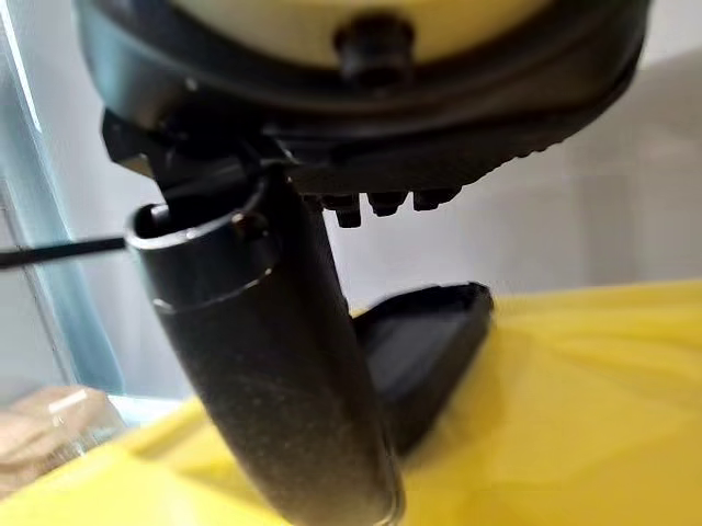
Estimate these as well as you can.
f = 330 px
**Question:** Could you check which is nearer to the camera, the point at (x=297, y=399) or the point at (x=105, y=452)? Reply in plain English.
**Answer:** The nearer to the camera, of the point at (x=297, y=399) and the point at (x=105, y=452), is the point at (x=297, y=399).

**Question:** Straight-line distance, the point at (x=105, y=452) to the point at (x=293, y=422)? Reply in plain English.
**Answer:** From the point at (x=105, y=452) to the point at (x=293, y=422) it is 261 millimetres.

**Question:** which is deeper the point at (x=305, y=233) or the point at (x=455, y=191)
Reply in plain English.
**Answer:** Between the point at (x=305, y=233) and the point at (x=455, y=191), the greater distance from the camera belongs to the point at (x=455, y=191).

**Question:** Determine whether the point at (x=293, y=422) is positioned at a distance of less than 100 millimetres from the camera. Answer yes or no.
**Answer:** yes

